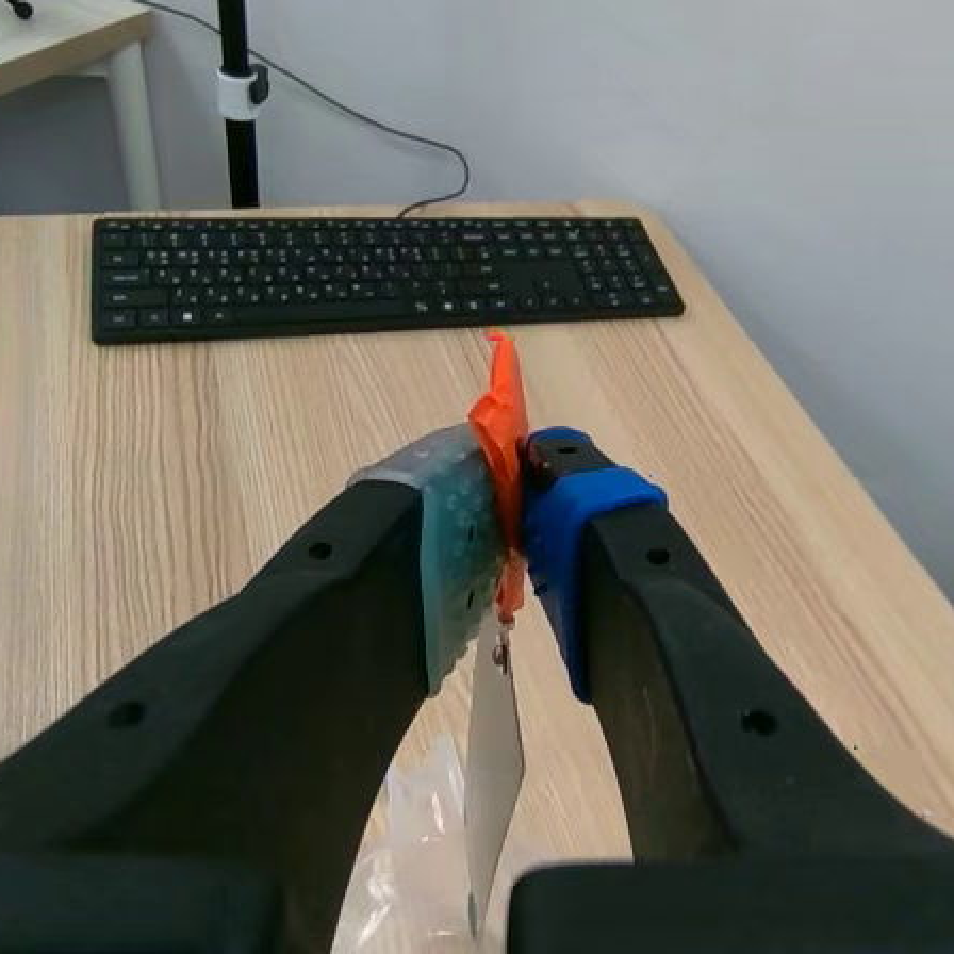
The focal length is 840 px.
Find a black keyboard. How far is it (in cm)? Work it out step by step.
Position in the image: (171, 277)
Endpoints: (92, 282), (667, 276)
Size in the image = √((667 − 92)² + (282 − 276)²) = 575 px
Real size ≈ 40.9 cm
Distance = focal length × real size / size in the image = 840 × 40.9 / 575 = 59.7 cm
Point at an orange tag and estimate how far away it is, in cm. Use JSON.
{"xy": [499, 420], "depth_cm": 12.2}
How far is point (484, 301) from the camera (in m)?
0.606
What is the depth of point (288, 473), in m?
0.479
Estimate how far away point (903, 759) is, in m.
0.440
